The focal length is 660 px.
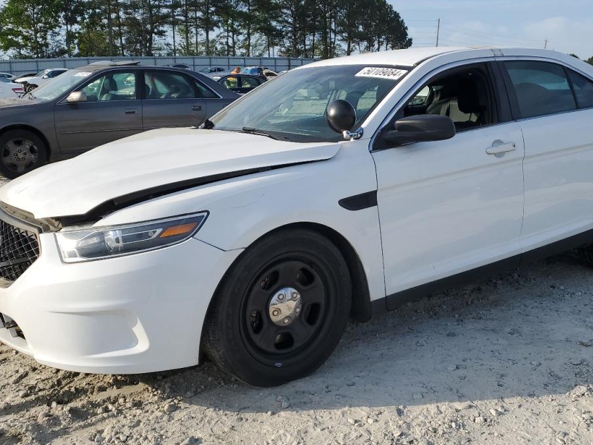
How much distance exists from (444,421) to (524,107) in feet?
7.27

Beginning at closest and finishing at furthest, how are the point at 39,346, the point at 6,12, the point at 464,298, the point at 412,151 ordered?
1. the point at 39,346
2. the point at 412,151
3. the point at 464,298
4. the point at 6,12

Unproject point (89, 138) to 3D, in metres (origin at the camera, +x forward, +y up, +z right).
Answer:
(9.72, 1.22, -3.01)

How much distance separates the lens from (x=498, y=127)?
4.01 m

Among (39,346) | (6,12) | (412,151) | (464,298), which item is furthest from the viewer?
(6,12)

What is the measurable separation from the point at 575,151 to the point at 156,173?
2.85 m

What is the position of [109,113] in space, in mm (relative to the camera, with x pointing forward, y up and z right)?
(9761, 1601, -2738)

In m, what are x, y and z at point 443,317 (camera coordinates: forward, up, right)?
(4.23, -0.62, 0.95)

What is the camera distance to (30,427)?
9.92 feet

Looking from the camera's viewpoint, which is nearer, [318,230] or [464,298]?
[318,230]

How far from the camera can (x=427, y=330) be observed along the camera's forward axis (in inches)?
159

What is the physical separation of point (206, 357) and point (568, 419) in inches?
72.4

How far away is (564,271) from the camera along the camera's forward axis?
509 cm

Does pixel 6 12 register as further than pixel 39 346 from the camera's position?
Yes

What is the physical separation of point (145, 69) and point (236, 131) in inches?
260

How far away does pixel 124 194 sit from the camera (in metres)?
2.94

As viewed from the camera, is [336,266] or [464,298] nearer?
[336,266]

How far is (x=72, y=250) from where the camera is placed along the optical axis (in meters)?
2.90

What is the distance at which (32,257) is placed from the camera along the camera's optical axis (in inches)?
122

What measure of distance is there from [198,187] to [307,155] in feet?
1.98

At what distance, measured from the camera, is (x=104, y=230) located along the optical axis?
9.41ft

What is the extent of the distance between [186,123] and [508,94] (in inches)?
273

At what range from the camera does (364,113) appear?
3.64 metres
